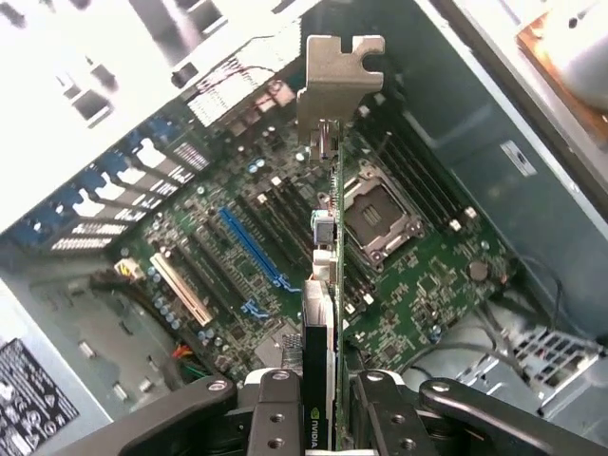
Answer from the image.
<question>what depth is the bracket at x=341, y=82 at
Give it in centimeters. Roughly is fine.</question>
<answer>roughly 12 cm</answer>
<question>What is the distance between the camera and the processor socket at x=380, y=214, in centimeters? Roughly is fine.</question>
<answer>roughly 39 cm</answer>
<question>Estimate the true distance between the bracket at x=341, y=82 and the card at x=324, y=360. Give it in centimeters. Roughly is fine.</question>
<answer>roughly 9 cm</answer>
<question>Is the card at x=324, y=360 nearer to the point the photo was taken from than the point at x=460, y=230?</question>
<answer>yes</answer>
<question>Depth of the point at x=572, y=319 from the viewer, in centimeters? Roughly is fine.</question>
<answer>roughly 37 cm</answer>
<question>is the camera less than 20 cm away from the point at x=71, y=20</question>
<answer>no</answer>
